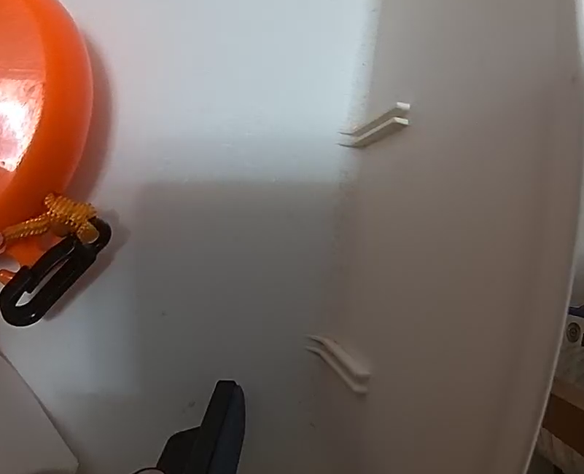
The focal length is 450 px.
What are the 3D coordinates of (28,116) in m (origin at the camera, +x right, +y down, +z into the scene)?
(-0.056, -0.027, 0.082)

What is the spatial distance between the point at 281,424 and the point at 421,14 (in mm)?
120

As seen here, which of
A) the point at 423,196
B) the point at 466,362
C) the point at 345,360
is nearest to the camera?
the point at 466,362

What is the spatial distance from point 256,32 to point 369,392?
102mm

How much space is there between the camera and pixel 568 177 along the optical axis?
48 millimetres

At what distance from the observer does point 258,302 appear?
0.125 meters

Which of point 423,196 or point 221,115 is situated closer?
point 423,196

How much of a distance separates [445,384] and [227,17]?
11.3cm

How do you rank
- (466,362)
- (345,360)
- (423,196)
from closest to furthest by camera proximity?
(466,362) < (423,196) < (345,360)

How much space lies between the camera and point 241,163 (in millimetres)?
123

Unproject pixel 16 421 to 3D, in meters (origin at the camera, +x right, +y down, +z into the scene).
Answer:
(-0.078, 0.050, 0.101)

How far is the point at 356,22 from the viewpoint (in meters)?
0.124

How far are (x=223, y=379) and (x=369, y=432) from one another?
0.166 feet

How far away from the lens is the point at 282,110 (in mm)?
123

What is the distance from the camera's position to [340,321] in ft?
0.393

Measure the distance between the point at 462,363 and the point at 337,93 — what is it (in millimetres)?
87

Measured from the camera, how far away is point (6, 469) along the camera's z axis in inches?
3.26

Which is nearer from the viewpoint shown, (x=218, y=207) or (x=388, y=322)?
(x=388, y=322)

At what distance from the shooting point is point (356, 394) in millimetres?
101

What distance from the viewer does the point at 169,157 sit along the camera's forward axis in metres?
0.121

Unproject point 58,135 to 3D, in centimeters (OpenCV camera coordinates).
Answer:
(-5.2, -2.3, 8.9)

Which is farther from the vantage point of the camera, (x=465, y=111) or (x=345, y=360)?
(x=345, y=360)

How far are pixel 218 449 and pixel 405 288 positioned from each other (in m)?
0.053
